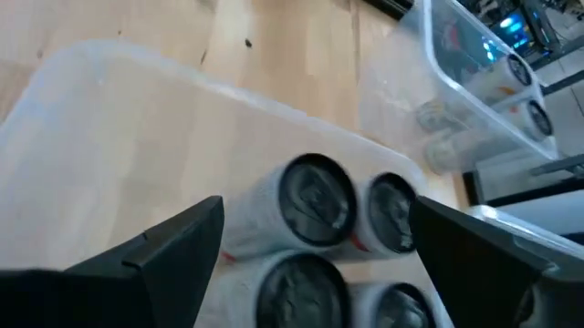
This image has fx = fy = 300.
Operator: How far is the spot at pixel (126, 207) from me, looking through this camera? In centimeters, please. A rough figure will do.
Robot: 26 centimeters, roughly.
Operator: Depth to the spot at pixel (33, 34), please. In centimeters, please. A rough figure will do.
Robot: Estimated at 27 centimeters.
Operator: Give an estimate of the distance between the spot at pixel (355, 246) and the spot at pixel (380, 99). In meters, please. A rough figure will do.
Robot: It comes to 0.30 meters.
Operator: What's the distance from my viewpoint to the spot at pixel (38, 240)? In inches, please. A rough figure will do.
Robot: Maybe 9 inches.
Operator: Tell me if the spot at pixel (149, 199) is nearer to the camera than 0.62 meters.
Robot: yes
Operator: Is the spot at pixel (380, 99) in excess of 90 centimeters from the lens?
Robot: no
